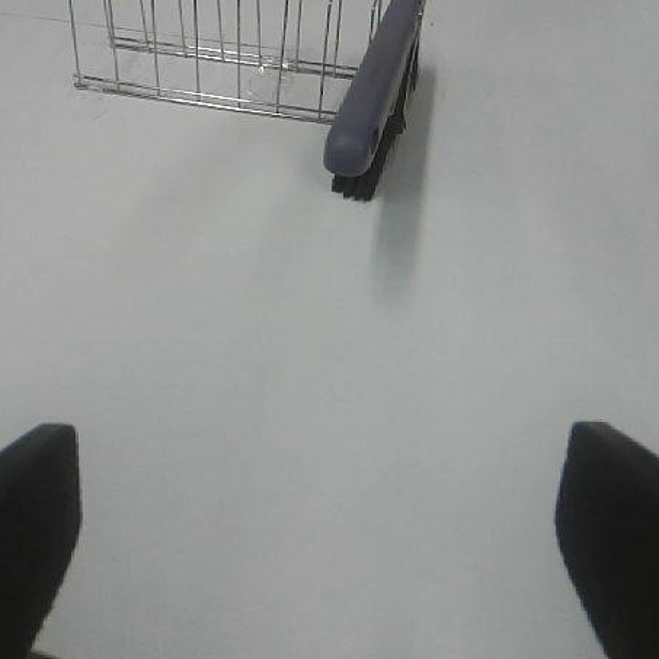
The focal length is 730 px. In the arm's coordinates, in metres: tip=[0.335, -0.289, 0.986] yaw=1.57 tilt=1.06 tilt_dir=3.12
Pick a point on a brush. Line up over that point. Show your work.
Brush: pixel (374, 83)
Spot straight below the gripper: below the image
Error right in the image: about 0.049 m
Error up in the image: about 0.338 m
Image right, in the arm's axes = (cos(yaw), sin(yaw)) = (cos(1.57), sin(1.57)) = (0.001, 1.000)
Image up, in the arm's axes = (-sin(yaw), cos(yaw)) = (-1.000, 0.001)
Move = error right * image right + error up * image up = 0.049 * (0.001, 1.000) + 0.338 * (-1.000, 0.001) = (-0.338, 0.049) m
Target = tip + move = (0.335, -0.289) + (-0.338, 0.049) = (-0.003, -0.240) m
Distance to move = sqrt((-0.338)^2 + 0.049^2) = 0.342 m
Already lined up (within 0.02 m)? 0.342 >= 0.02, so no
